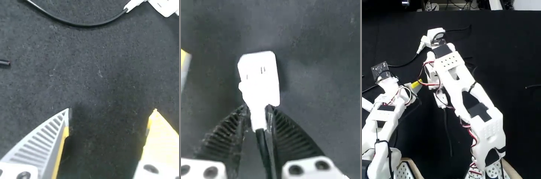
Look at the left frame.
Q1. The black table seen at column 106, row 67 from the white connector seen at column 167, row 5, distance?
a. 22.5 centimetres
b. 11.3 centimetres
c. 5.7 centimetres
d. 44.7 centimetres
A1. b

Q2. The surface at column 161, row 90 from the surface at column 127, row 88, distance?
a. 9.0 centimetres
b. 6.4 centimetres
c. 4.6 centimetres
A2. c

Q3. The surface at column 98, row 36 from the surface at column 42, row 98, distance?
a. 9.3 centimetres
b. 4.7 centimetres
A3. a

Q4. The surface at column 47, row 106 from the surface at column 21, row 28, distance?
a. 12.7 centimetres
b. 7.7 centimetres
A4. b

